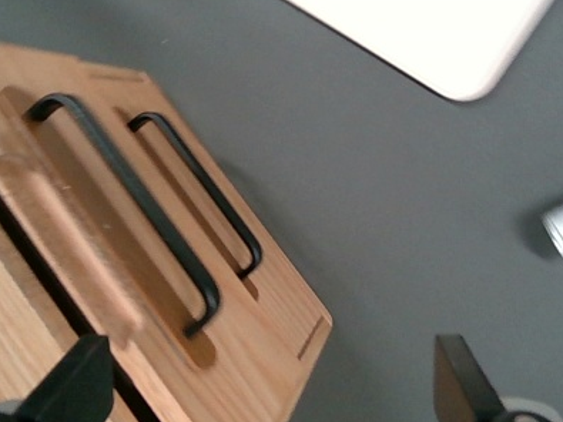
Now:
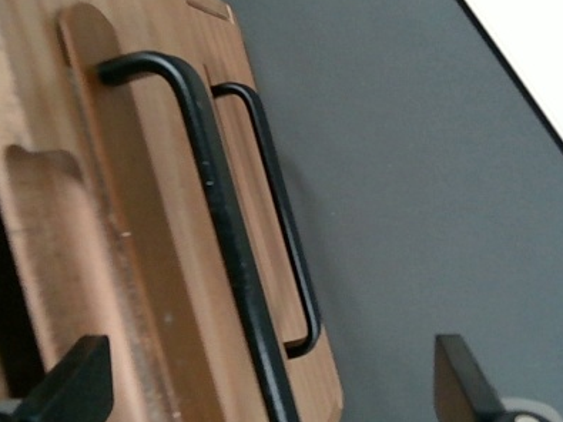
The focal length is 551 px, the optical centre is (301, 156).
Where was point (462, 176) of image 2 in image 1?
[344, 120]
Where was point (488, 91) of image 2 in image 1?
[335, 55]
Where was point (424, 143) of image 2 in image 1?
[309, 109]
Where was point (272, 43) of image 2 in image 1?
[182, 85]
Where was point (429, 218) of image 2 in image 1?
[336, 159]
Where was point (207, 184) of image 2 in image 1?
[116, 159]
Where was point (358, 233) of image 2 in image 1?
[293, 191]
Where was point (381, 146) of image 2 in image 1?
[282, 123]
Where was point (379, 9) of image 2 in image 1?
[242, 31]
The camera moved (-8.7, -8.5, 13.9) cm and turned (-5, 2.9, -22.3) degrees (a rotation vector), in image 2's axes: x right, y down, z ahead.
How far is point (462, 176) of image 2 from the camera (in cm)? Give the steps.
In image 1: (344, 120)
Lens distortion: small
Corrected for the turn = (344, 120) rotated by (5, -2.9, 22.3) degrees = (337, 87)
Parallax in x = 337 - 462 = -125 px
Pixels from centre = 337 - 301 = 36 px
Depth = (focal length · move right - pixels from centre · move ahead) / parallax = (551 · (-8.7) - 36 · 13.9) / (-125) = (-4793.7 - 500.4) / (-125) = -5294.1 / (-125) = 42.4 cm
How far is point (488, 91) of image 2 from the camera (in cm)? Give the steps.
In image 1: (335, 55)
Lens distortion: small
Corrected for the turn = (335, 55) rotated by (5, -2.9, 22.3) degrees = (354, 22)
Parallax in x = 354 - 488 = -134 px
Pixels from centre = 354 - 301 = 53 px
Depth = (focal length · move right - pixels from centre · move ahead) / parallax = (551 · (-8.7) - 53 · 13.9) / (-134) = (-4793.7 - 736.7) / (-134) = -5530.4 / (-134) = 41.3 cm
